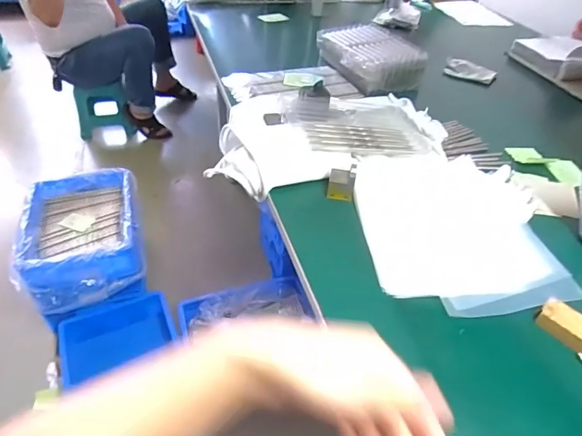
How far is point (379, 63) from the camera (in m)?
1.030
